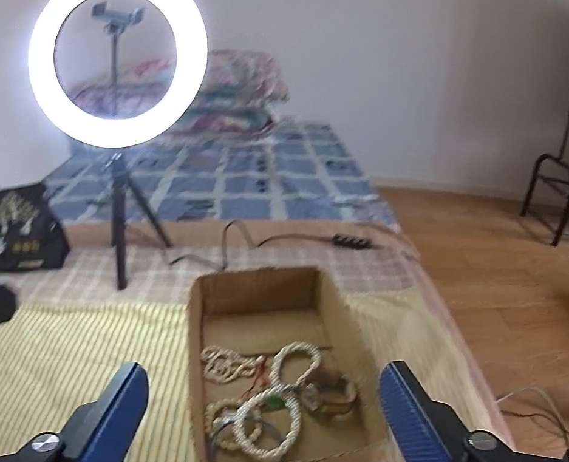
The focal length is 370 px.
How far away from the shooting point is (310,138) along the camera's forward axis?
55.87 inches

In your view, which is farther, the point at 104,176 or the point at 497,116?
the point at 497,116

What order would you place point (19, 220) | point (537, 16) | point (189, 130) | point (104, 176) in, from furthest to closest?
1. point (537, 16)
2. point (189, 130)
3. point (104, 176)
4. point (19, 220)

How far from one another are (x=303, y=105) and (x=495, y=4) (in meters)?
1.158

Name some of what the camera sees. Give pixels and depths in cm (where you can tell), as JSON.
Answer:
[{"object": "black tripod", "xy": [116, 57]}, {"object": "black snack bag", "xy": [8, 227], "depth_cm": 51.1}, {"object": "open cardboard box", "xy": [347, 316], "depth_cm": 40.3}, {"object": "yellow striped cloth", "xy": [28, 380], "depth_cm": 34.6}]

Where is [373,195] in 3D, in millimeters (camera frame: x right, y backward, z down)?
(227, -939, -94)

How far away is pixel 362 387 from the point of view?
0.347 m

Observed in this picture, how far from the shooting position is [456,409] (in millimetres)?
351

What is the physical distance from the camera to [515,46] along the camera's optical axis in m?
1.500

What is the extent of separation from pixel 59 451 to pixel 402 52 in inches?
72.65

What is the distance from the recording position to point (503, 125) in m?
1.722

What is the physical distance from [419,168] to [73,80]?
1.654 metres

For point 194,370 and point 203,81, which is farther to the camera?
point 203,81

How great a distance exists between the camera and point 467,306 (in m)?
1.046

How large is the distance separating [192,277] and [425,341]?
34.9 centimetres

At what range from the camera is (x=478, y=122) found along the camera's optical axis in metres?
1.720

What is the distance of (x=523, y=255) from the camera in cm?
134.6

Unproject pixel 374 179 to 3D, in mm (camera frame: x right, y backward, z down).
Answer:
(464, -1874, -269)
